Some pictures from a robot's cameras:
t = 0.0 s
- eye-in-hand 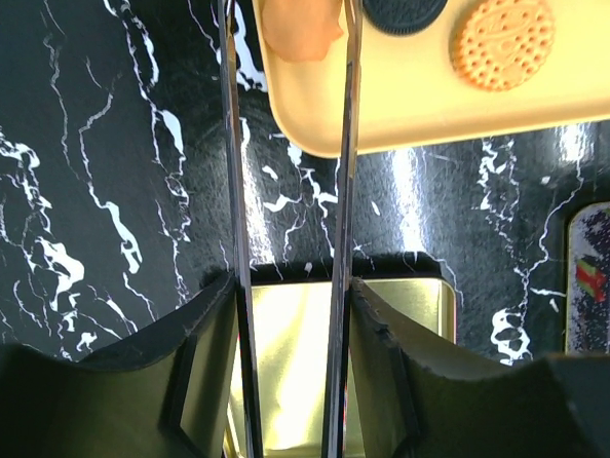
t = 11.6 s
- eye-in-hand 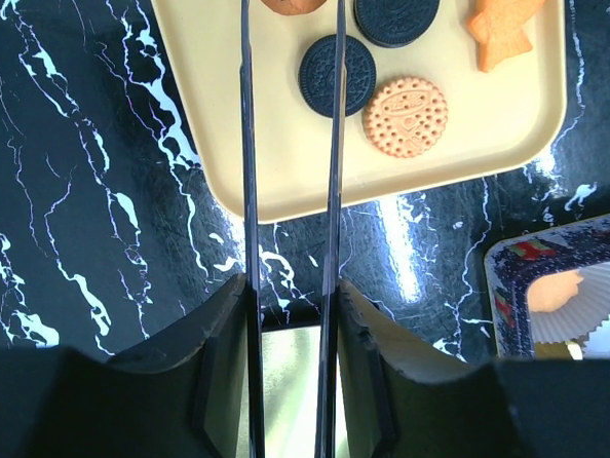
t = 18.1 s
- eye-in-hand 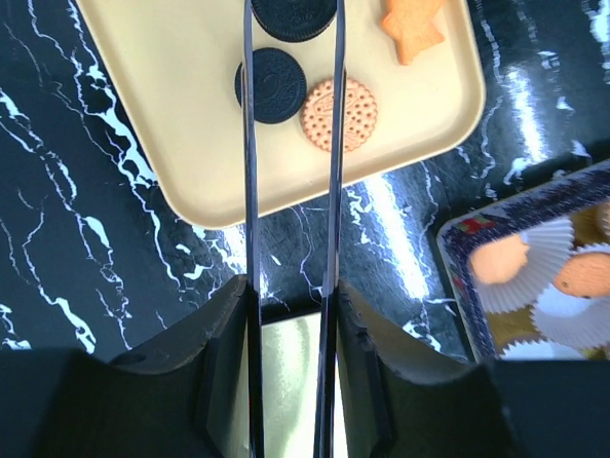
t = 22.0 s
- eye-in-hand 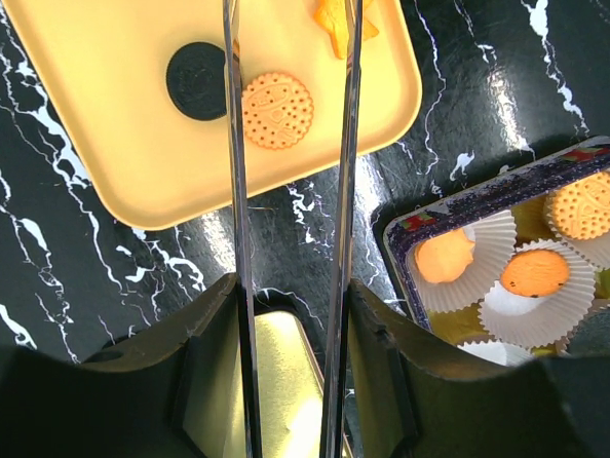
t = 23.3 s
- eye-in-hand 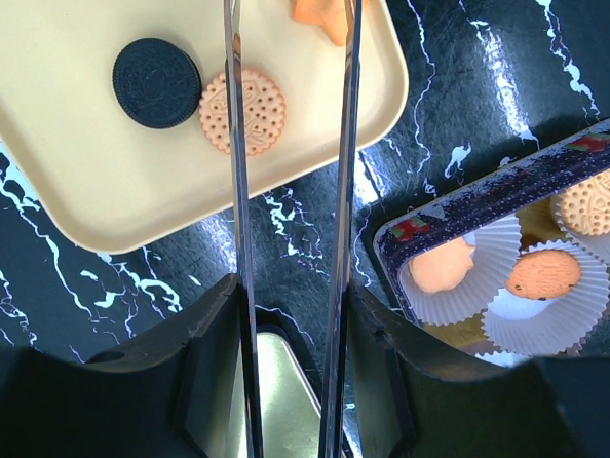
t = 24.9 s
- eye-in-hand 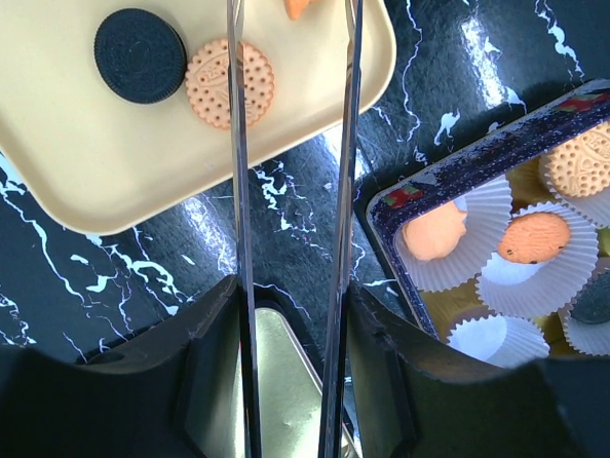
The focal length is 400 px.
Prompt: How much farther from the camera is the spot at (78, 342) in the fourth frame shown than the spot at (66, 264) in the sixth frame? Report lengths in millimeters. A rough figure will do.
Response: 50

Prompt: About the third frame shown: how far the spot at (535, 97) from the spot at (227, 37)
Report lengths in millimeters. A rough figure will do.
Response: 207

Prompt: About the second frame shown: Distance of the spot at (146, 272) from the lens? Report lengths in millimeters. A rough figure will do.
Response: 286

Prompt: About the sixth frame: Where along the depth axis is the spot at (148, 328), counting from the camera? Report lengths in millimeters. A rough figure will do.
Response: 273

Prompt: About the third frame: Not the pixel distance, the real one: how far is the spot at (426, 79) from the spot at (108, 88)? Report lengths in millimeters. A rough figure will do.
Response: 211

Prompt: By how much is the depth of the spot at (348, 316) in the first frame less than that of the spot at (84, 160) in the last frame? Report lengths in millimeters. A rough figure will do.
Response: 98

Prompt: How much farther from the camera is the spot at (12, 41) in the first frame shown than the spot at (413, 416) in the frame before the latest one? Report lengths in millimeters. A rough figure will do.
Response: 166

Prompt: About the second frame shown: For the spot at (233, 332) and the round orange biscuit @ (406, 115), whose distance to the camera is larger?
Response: round orange biscuit @ (406, 115)

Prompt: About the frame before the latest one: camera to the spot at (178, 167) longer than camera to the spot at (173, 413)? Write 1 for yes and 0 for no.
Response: 1

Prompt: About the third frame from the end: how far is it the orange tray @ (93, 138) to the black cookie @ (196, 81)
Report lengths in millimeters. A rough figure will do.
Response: 80

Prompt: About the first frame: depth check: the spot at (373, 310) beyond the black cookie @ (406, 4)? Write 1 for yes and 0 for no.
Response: 0

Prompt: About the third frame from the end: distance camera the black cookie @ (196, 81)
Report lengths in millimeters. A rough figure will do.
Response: 245

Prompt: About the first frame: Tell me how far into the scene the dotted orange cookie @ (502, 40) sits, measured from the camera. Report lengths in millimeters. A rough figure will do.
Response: 204

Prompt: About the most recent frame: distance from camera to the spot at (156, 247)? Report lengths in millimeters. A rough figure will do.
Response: 255

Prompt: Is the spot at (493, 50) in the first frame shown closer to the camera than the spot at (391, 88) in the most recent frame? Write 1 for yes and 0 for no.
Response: 1

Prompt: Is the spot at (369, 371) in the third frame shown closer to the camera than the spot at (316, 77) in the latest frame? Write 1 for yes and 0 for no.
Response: 1

